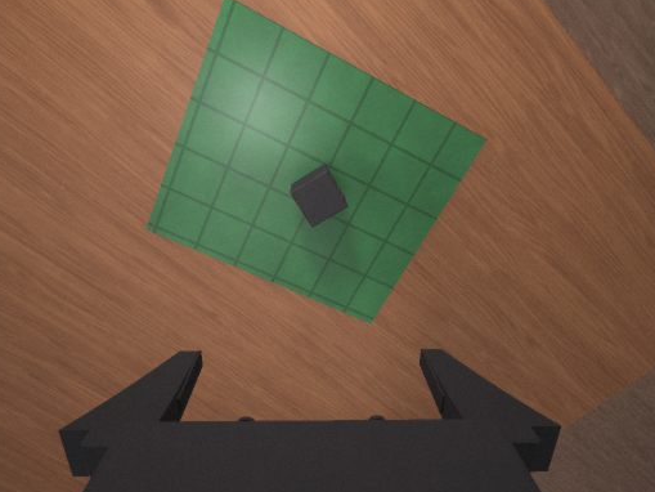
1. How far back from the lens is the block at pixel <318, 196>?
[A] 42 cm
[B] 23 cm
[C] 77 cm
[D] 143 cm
A
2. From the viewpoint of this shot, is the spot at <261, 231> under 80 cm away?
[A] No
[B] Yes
B
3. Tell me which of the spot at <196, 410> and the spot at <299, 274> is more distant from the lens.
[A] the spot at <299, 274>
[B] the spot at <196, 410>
B
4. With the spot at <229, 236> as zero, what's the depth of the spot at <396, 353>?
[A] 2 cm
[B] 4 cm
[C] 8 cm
C
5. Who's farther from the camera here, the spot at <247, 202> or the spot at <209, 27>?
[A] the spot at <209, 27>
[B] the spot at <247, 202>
B
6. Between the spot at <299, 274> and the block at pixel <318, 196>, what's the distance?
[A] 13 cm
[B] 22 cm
A
